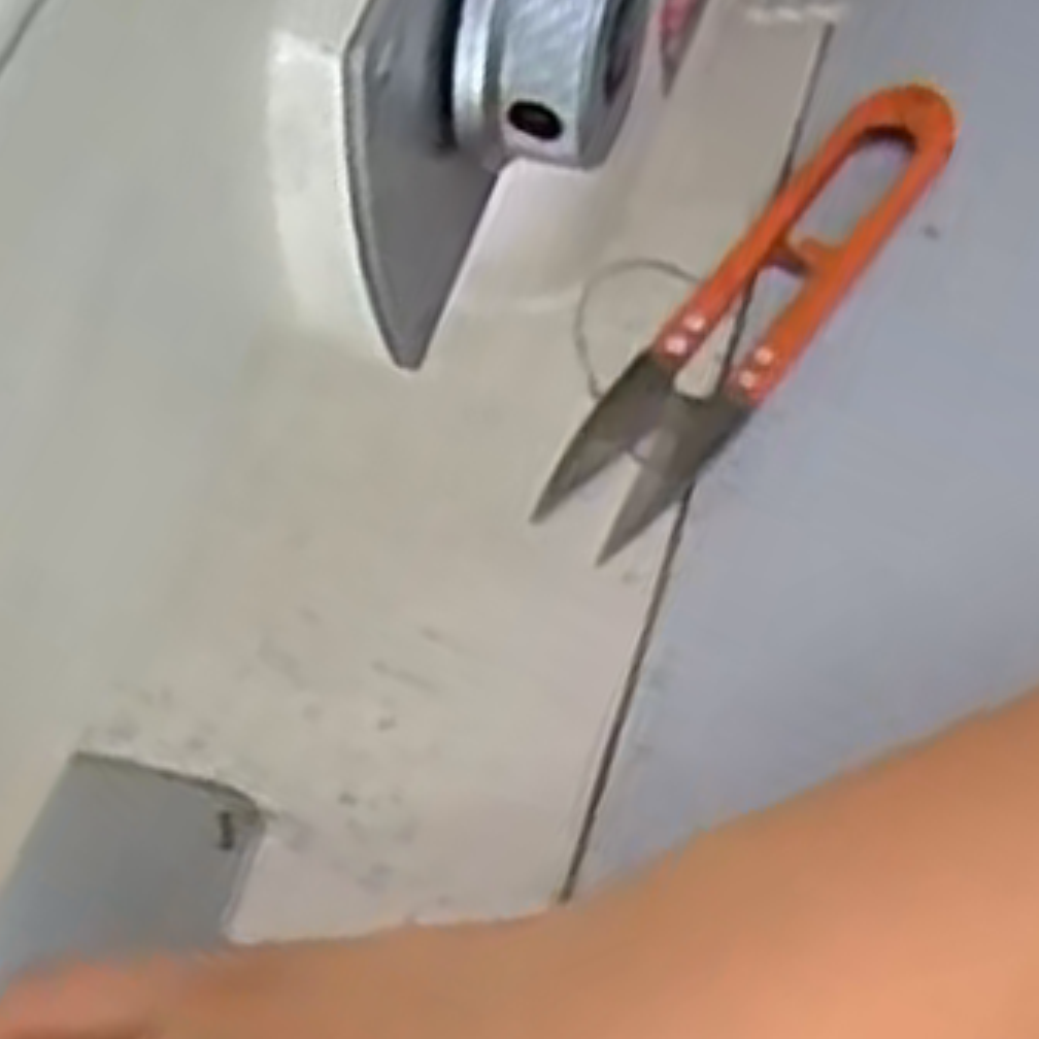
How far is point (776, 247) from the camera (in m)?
0.447
